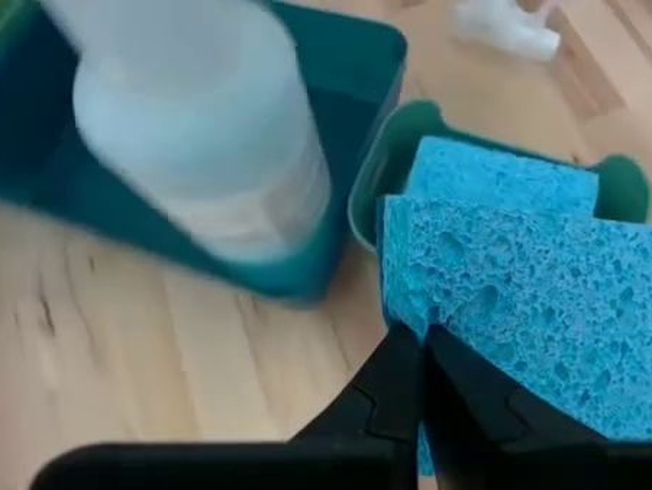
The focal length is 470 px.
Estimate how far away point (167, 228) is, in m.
0.32
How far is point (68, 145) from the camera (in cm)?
34.9
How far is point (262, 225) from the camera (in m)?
0.21
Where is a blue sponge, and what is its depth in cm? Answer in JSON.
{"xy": [468, 173], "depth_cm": 24.7}
